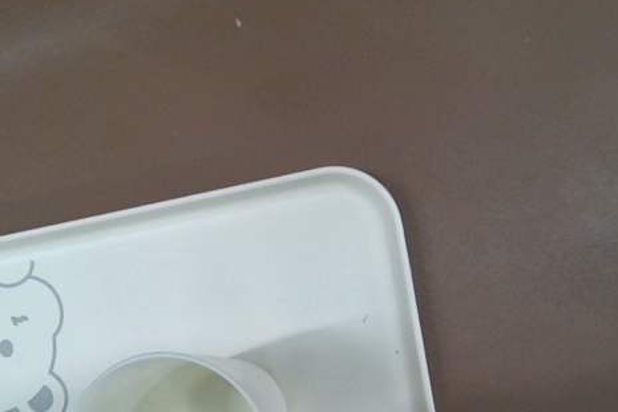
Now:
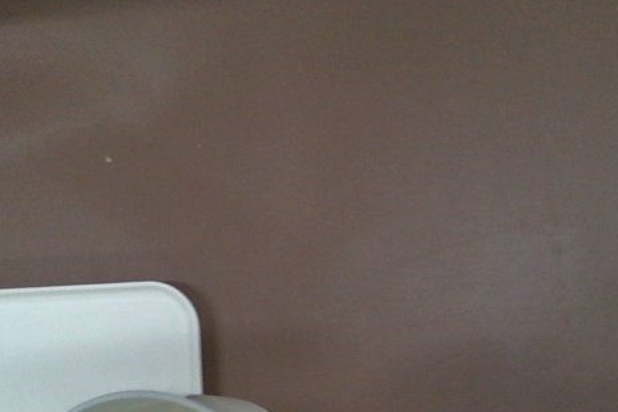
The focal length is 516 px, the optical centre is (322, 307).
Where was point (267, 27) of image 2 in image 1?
out of view
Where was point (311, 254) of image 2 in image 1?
[543, 102]
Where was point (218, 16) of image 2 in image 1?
out of view
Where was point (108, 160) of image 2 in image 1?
[239, 22]
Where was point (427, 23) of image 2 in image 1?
out of view
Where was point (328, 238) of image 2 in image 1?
[566, 76]
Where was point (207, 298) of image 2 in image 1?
[402, 186]
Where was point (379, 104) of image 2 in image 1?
out of view
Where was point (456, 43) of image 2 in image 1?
out of view
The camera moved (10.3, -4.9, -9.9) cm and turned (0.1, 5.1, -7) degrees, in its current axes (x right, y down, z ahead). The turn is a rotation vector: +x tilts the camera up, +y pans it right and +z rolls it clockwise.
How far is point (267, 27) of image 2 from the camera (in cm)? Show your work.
Match in image 1: out of view, so can't triangulate
Estimated depth: about 35.8 cm
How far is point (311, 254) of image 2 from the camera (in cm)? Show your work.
Match in image 1: (543, 102)
Lens distortion: small
Without the rotation = (543, 102) rotated by (-0.1, -5.1, 7) degrees = (513, 135)
Shift in x = 513 - 311 = 202 px
Pixels from centre = 513 - 322 = 191 px
Depth = (focal length * move right - pixels from centre * move ahead) / shift = (516 * 10.3 - 191 * (-9.9)) / 202 = (5314.8 - (-1890.9)) / 202 = 7205.7 / 202 = 35.7 cm
